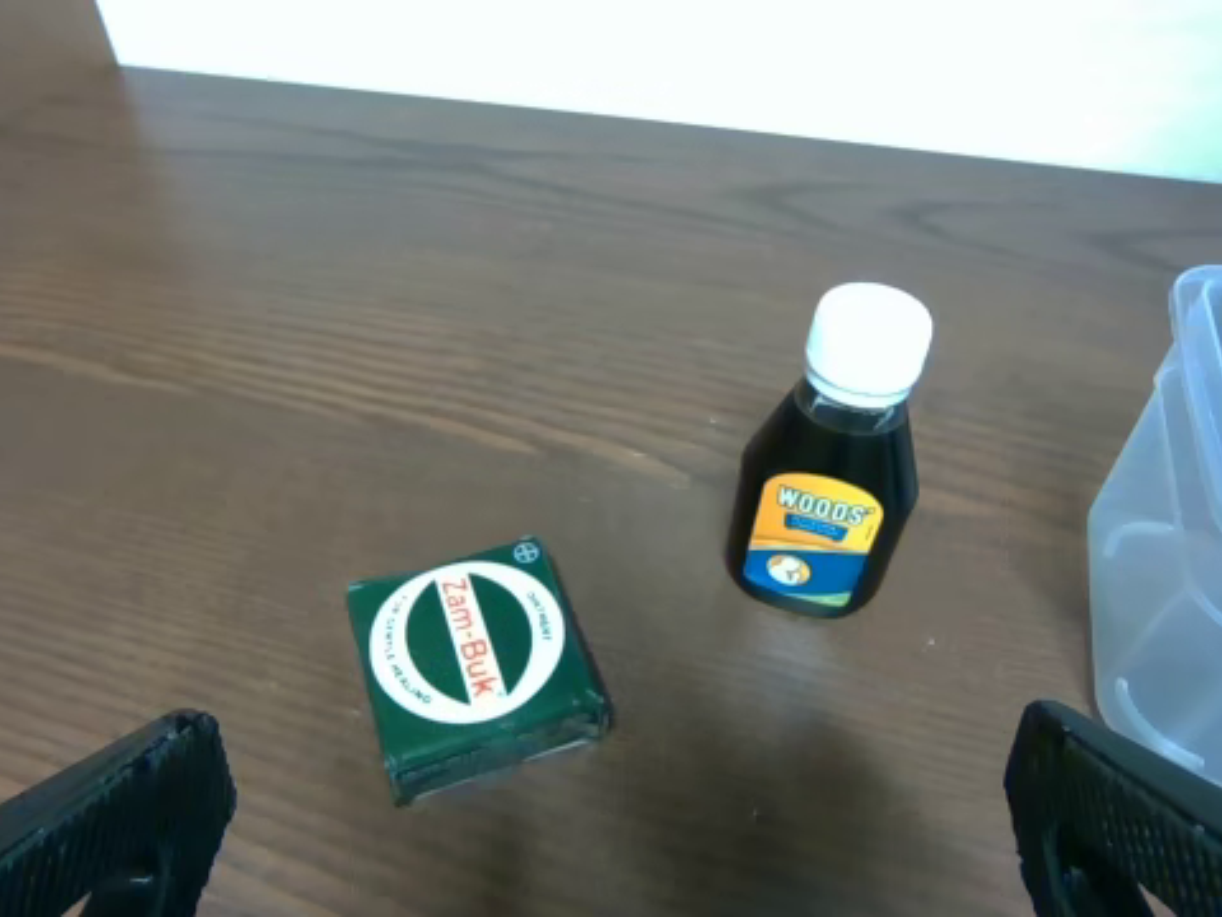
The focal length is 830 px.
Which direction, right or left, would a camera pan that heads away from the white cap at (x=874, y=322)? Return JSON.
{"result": "left"}
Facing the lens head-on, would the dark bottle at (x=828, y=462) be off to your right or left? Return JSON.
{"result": "left"}
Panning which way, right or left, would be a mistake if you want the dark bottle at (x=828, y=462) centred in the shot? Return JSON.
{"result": "left"}
